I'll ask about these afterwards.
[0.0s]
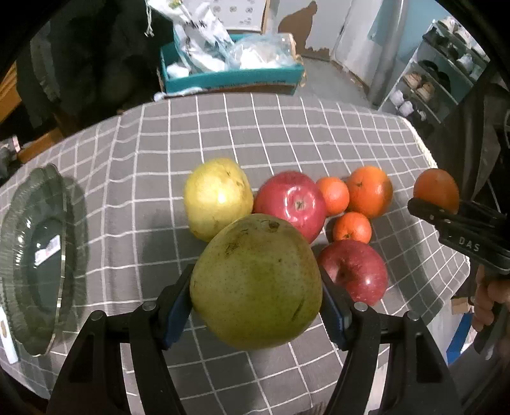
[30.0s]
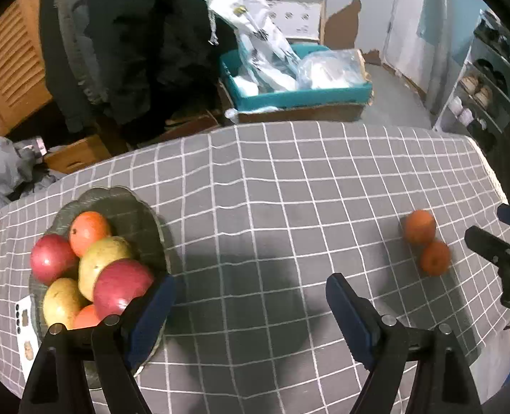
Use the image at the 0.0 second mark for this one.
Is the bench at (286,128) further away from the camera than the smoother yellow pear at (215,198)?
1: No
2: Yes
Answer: 2
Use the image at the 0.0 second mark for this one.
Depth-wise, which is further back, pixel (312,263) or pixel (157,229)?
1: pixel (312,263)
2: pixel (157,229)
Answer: 2
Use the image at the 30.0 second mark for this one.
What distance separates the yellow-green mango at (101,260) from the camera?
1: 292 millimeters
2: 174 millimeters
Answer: 2
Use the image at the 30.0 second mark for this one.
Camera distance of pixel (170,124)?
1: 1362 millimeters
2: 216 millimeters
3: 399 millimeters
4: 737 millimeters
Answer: 4
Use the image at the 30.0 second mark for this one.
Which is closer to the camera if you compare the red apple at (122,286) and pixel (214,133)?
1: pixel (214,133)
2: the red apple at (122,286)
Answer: 2
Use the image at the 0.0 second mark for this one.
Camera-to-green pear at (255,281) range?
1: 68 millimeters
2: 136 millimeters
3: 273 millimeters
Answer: 1
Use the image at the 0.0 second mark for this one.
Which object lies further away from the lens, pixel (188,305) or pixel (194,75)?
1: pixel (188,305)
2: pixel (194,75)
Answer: 2
